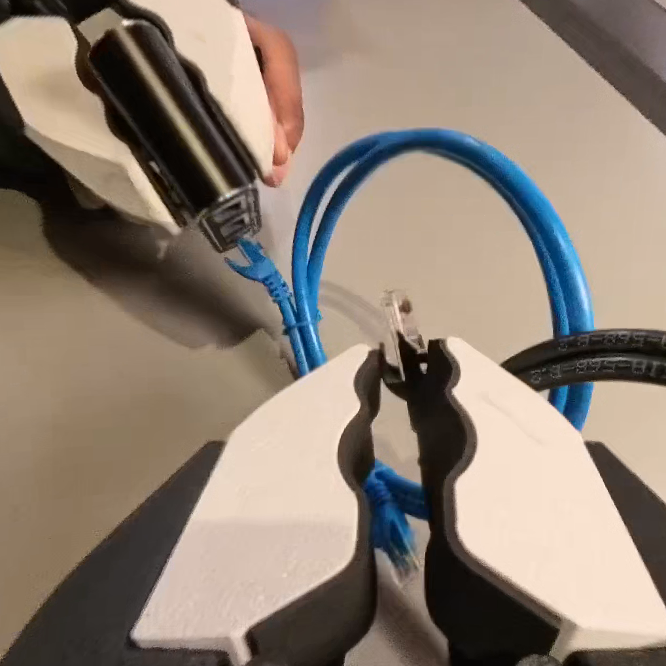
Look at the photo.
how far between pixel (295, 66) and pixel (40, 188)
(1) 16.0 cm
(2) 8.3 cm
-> 1
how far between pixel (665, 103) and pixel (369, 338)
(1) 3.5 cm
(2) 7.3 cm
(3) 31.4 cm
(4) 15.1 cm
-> 3
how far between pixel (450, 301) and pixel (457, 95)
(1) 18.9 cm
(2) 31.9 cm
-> 1
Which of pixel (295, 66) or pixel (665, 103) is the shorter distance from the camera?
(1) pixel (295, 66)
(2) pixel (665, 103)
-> 1
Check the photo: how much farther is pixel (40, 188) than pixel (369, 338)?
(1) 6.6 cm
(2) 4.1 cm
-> 1
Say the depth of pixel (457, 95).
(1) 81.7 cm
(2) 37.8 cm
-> 2
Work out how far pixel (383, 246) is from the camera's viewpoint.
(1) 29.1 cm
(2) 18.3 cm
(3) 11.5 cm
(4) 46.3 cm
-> 1
